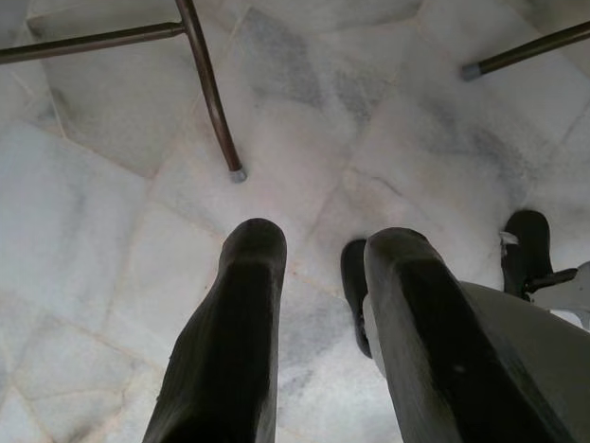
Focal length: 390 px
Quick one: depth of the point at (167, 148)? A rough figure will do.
approx. 0.64 m
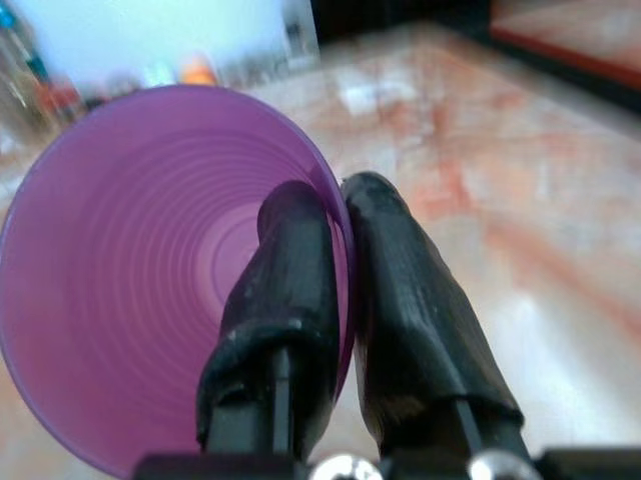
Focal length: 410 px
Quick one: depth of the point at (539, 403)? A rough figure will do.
approx. 0.18 m
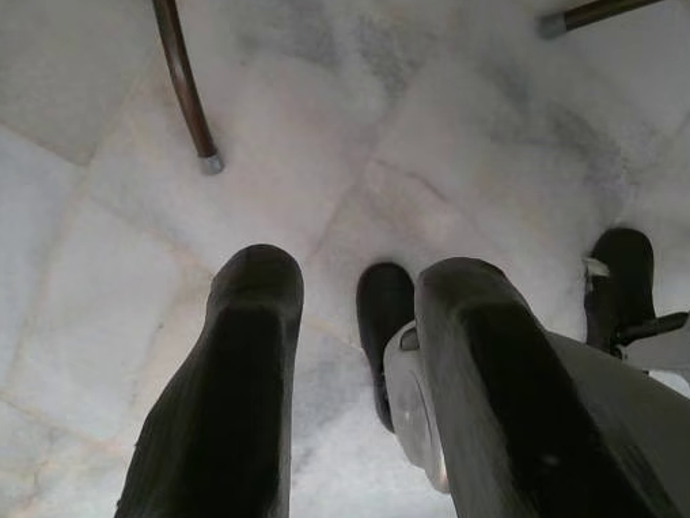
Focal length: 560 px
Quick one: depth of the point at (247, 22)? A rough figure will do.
approx. 0.62 m
